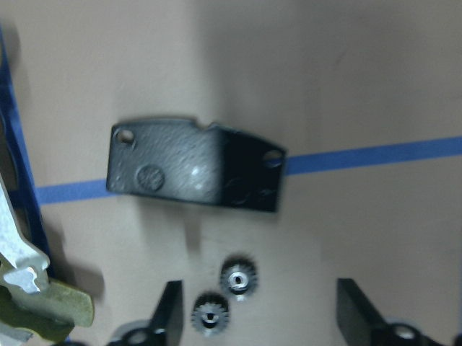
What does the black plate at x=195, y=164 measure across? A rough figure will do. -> 4 centimeters
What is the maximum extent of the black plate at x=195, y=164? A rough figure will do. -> 9 centimeters
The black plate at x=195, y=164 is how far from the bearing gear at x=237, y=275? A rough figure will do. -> 7 centimeters
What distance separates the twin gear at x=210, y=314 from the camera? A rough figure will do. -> 19 centimeters
